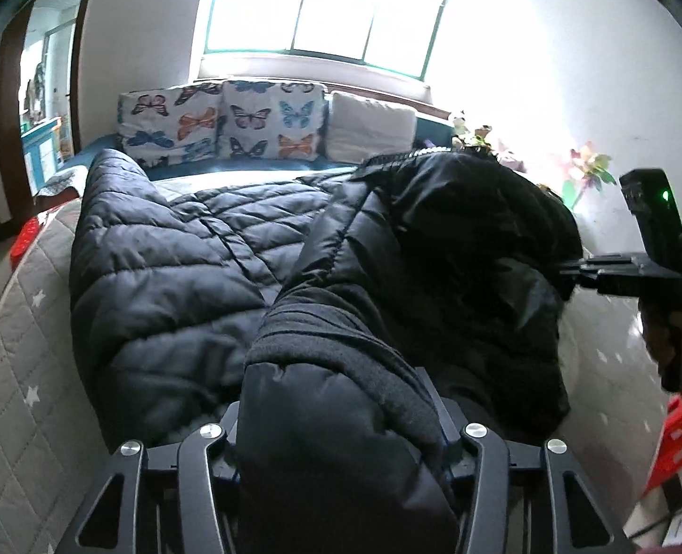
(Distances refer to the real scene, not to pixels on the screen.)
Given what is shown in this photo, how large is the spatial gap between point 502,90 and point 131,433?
313.9 centimetres

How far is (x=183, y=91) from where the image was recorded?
1327 mm

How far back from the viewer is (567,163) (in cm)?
166.4

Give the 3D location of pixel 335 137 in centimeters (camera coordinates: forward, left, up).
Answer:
(181.8, 3.9, 93.7)

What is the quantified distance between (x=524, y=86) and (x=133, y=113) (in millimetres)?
3019

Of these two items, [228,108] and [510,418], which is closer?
[510,418]

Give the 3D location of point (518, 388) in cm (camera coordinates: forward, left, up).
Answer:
(16.6, -12.3, -7.5)

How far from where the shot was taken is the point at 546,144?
1800mm

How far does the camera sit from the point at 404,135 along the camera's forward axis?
6.462 feet

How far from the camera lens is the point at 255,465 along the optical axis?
6.6 cm

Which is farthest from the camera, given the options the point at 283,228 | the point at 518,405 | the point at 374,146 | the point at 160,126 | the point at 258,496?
the point at 374,146

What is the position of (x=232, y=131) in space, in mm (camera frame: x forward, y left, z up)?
(1560, 659, 903)

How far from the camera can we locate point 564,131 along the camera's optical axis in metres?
1.616

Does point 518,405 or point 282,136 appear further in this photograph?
point 282,136

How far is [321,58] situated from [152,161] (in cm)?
194.4

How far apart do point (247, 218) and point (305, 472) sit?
0.295m

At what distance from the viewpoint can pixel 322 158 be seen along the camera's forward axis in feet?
6.090

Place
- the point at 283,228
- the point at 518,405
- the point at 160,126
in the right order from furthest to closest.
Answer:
the point at 160,126 → the point at 283,228 → the point at 518,405

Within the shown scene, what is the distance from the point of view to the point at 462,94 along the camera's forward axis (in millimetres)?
2475

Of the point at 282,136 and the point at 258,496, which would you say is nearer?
the point at 258,496

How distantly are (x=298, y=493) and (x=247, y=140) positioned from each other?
188.9 cm

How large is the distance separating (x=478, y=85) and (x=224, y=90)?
93.75 inches

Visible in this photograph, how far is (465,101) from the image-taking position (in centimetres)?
246.0
